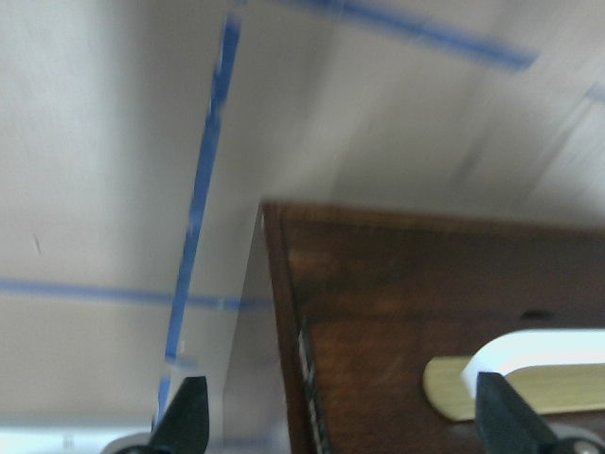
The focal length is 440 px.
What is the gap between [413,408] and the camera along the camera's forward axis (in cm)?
20.1

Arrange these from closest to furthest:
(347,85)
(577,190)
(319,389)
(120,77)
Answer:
(319,389), (120,77), (347,85), (577,190)

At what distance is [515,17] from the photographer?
0.26 metres

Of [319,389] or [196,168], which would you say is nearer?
[319,389]

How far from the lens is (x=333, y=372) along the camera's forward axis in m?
0.21

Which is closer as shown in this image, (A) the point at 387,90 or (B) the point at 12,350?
(A) the point at 387,90

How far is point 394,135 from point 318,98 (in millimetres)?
60

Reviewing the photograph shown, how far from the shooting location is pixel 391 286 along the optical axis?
0.859 ft

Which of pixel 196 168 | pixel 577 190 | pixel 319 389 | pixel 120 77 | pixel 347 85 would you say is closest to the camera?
pixel 319 389

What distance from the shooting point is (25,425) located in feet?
1.47

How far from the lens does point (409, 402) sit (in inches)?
7.97

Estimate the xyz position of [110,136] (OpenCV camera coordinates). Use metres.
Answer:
(-0.116, -0.055, 0.269)

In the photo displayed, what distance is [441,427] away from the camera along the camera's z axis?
0.20m

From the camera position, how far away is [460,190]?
339 millimetres

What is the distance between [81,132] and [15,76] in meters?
0.04

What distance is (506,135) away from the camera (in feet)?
1.02

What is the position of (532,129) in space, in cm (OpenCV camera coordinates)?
(16.3, -6.9, 31.2)

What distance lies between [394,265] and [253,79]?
5.58 inches

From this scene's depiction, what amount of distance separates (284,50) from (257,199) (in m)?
0.10

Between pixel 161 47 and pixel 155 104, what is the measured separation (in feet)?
0.11

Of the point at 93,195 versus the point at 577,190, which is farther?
the point at 577,190

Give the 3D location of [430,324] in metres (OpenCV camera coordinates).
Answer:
(0.070, 0.054, 0.242)

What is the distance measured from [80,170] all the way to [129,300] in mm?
125
